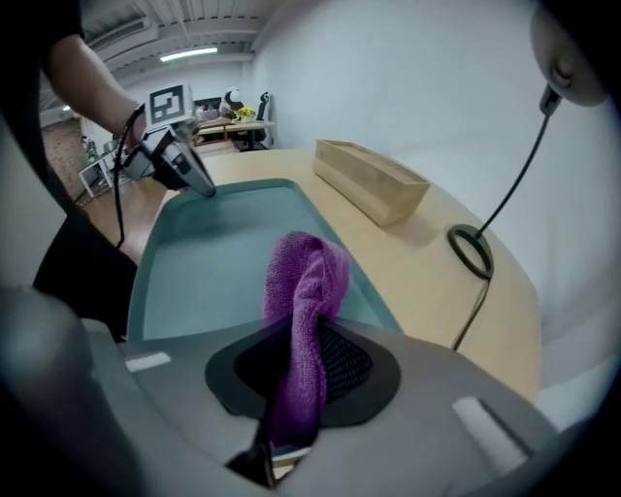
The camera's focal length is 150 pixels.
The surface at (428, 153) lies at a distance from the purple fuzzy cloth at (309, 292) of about 80.7 cm.
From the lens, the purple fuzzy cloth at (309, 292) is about 10.1 cm away.
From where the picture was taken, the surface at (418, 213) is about 28.9 cm away.
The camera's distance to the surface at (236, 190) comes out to 24.1 cm.
